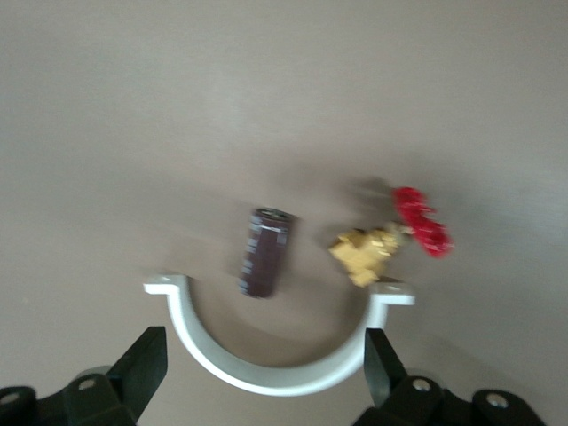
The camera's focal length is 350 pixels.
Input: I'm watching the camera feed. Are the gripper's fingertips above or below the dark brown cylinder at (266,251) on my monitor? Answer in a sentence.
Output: The gripper's fingertips appear below the dark brown cylinder at (266,251) in the camera image.
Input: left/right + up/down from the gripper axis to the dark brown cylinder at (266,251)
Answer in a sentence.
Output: To center the dark brown cylinder at (266,251) on the tool axis, the gripper moves 0.4 centimeters left and 3.0 centimeters up.
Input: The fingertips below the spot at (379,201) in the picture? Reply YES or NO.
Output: YES.
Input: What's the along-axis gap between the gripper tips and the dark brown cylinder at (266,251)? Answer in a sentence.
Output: Only counting the approach direction, the dark brown cylinder at (266,251) is forward of the fingertip plane by 8.7 centimeters.
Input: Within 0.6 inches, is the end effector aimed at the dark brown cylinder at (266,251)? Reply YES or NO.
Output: NO
